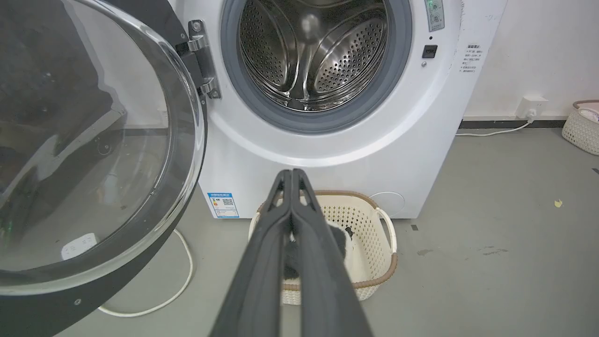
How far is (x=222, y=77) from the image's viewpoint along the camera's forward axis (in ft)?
1.463

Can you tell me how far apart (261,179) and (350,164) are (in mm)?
222

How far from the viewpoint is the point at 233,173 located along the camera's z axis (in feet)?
1.890

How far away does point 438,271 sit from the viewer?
57.2 centimetres

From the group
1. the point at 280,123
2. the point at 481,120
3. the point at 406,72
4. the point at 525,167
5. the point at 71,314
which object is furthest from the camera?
the point at 481,120

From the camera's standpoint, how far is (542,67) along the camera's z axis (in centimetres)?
87.9

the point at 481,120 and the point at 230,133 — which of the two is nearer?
the point at 230,133

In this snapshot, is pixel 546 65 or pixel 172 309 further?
pixel 546 65

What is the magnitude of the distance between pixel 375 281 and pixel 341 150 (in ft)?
0.905

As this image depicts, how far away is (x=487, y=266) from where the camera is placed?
1.875 feet

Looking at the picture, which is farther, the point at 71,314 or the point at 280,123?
the point at 280,123

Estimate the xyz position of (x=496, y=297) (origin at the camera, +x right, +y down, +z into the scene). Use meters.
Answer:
(0.467, 0.318, 0.512)

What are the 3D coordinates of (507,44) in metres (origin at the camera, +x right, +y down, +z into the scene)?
(0.804, -0.456, 0.836)

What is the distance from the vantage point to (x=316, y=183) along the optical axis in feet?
1.914

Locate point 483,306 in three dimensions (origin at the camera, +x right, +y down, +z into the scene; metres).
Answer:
(0.425, 0.330, 0.501)

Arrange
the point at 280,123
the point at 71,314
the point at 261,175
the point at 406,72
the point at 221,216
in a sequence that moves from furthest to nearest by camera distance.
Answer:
1. the point at 221,216
2. the point at 261,175
3. the point at 280,123
4. the point at 406,72
5. the point at 71,314

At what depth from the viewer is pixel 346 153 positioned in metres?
0.540

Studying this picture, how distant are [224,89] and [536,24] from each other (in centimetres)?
114.1

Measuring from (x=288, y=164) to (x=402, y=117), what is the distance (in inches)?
10.60

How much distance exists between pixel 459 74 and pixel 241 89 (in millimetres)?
408

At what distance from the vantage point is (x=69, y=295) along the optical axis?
270 mm

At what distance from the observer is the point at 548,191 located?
2.445 ft

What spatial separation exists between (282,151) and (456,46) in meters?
0.390
